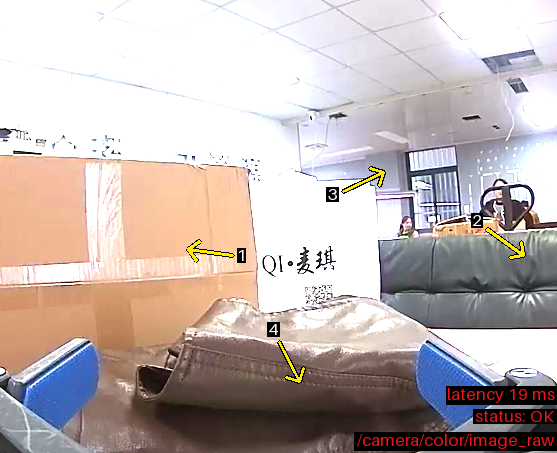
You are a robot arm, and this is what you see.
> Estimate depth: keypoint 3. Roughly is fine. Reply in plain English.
Estimated at 214 inches.
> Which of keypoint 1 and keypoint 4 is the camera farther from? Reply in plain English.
Keypoint 1 is the more distant one.
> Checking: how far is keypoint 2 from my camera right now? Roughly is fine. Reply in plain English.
Looks like 59 inches.
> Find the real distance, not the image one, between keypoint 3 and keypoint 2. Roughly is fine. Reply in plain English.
My estimate is 159 inches.
